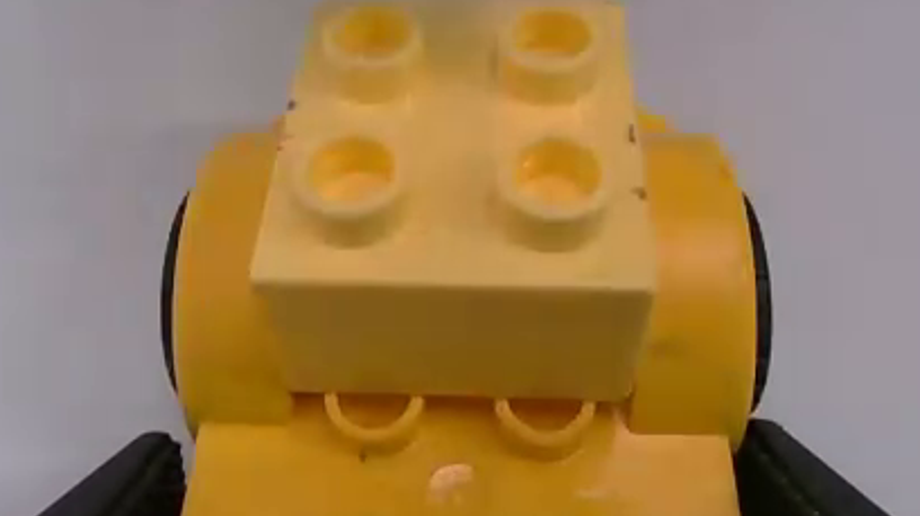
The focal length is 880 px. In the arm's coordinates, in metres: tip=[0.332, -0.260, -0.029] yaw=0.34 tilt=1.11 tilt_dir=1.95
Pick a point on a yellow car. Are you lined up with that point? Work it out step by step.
Yellow car: at (452, 510)
Going straight down, the gripper lands at: (454, 478)
Offset right in the picture ~ 0.001 m
Offset up in the picture ~ -0.008 m
Picture right, in the arm's axes = (cos(yaw), sin(yaw)) = (cos(0.34), sin(0.34)) = (0.943, 0.333)
Picture up, in the arm's axes = (-sin(yaw), cos(yaw)) = (-0.333, 0.943)
Move = offset right * picture right + offset up * picture up = 0.001 * (0.943, 0.333) + (-0.008) * (-0.333, 0.943) = (0.004, -0.007) m
Target = tip + move = (0.332, -0.260) + (0.004, -0.007) = (0.336, -0.267) m
Length of the move = sqrt(0.004**2 + (-0.007)**2) = 0.008 m
Lined up (within 0.02 m)? 0.008 < 0.02, so yes
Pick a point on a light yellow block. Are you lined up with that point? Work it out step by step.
Light yellow block: at (456, 339)
Going straight down, the gripper lands at: (454, 478)
Offset right in the picture ~ 0.003 m
Offset up in the picture ~ 0.003 m
Picture right, in the arm's axes = (cos(yaw), sin(yaw)) = (cos(0.34), sin(0.34)) = (0.943, 0.333)
Picture up, in the arm's axes = (-sin(yaw), cos(yaw)) = (-0.333, 0.943)
Move = offset right * picture right + offset up * picture up = 0.003 * (0.943, 0.333) + 0.003 * (-0.333, 0.943) = (0.002, 0.004) m
Target = tip + move = (0.332, -0.260) + (0.002, 0.004) = (0.334, -0.256) m
Length of the move = sqrt(0.002**2 + 0.004**2) = 0.004 m
Lined up (within 0.02 m)? 0.004 < 0.02, so yes
